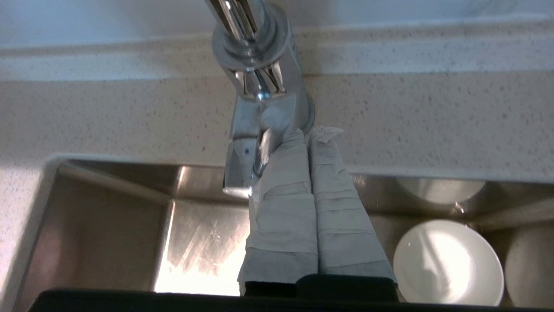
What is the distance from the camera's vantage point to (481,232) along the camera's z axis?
0.38 m

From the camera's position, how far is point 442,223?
0.38 meters

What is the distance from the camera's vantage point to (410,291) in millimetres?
376

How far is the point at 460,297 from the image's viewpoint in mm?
355
